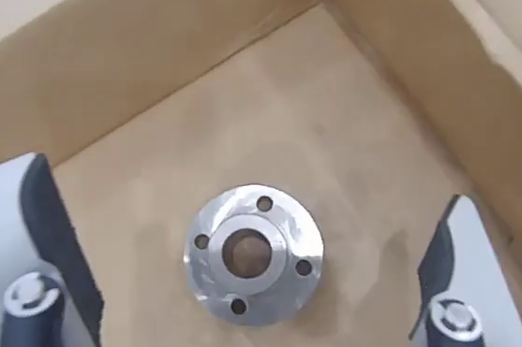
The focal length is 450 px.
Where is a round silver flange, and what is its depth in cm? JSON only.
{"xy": [253, 253], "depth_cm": 17.5}
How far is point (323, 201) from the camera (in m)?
0.18
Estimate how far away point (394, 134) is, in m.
0.18
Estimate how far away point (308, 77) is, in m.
0.20
